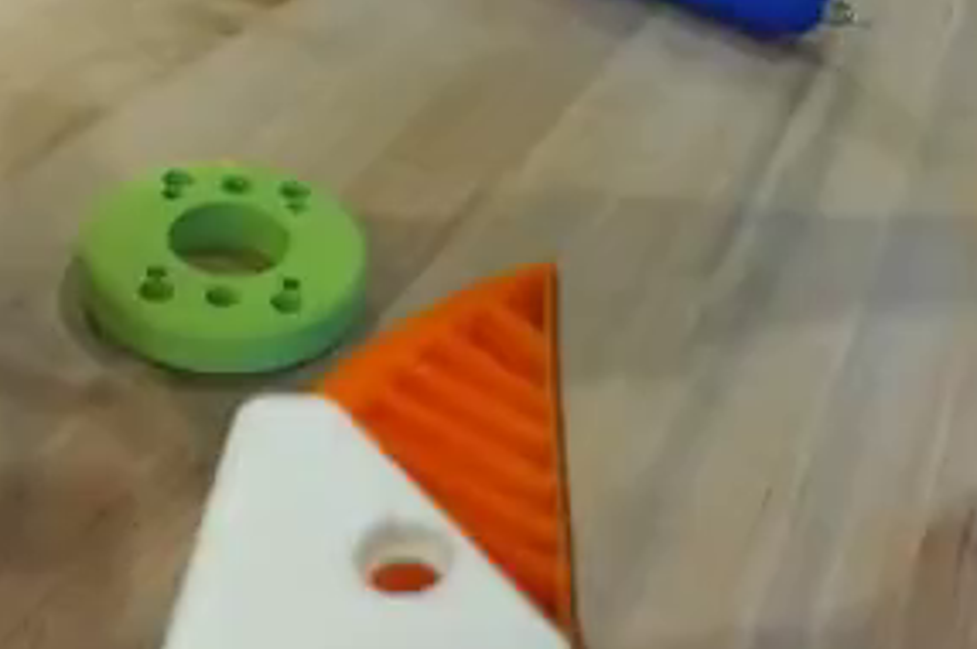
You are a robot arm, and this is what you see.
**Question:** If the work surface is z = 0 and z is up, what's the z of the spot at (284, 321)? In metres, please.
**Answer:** Around 0.020 m

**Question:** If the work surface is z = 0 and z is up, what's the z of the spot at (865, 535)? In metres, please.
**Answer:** Around 0.000 m

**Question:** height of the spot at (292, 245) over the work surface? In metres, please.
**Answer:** Around 0.020 m

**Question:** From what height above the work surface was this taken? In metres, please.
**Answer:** Around 0.274 m

